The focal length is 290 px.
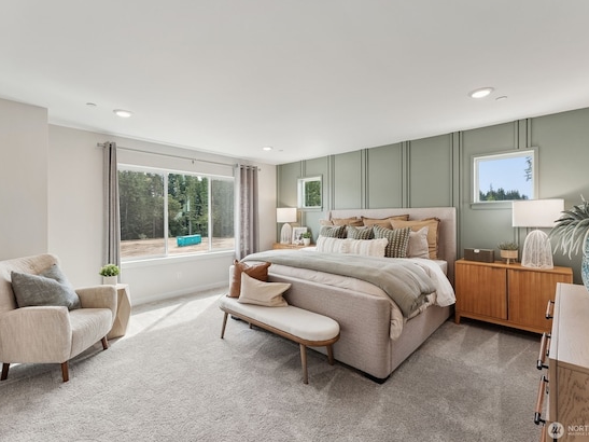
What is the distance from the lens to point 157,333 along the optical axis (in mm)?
3080

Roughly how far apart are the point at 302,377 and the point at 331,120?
266 cm

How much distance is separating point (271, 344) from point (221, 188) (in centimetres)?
326

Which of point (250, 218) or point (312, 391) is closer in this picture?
point (312, 391)

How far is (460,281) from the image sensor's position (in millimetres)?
3487

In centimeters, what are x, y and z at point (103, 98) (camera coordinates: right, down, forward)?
(-179, -114, 259)

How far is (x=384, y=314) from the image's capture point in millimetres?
2223

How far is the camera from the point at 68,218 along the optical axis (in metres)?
3.46

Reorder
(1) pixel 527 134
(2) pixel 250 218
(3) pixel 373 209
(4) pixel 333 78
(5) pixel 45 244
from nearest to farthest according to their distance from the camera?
(4) pixel 333 78 → (5) pixel 45 244 → (1) pixel 527 134 → (3) pixel 373 209 → (2) pixel 250 218

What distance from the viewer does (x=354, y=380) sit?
2276 millimetres

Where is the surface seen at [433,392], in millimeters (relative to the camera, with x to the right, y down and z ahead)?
(1000, 1243, 2124)

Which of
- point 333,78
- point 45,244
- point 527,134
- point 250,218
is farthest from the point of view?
point 250,218

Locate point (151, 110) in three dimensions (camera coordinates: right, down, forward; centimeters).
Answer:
(-150, -115, 291)

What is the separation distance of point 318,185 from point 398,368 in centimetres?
364

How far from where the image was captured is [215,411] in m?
1.89

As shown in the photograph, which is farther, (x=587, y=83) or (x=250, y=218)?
(x=250, y=218)

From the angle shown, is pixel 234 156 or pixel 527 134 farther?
pixel 234 156

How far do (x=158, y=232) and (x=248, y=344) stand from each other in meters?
2.52

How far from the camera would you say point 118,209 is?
382 cm

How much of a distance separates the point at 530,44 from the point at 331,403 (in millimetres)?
2681

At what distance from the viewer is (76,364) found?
2.41m

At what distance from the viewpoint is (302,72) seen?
2187mm

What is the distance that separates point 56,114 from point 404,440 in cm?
424
